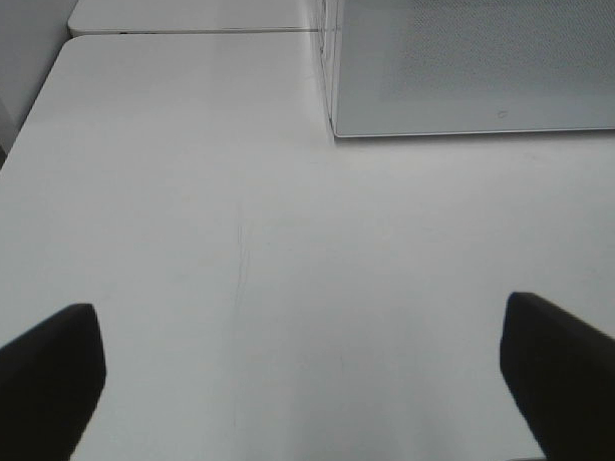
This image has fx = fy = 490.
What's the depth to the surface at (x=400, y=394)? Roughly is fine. 37 centimetres
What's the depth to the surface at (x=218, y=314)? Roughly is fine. 41 centimetres
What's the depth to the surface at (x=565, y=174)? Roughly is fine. 52 centimetres
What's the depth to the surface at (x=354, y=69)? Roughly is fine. 49 centimetres
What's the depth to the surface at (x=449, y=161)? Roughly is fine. 53 centimetres
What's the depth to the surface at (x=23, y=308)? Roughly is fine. 42 centimetres
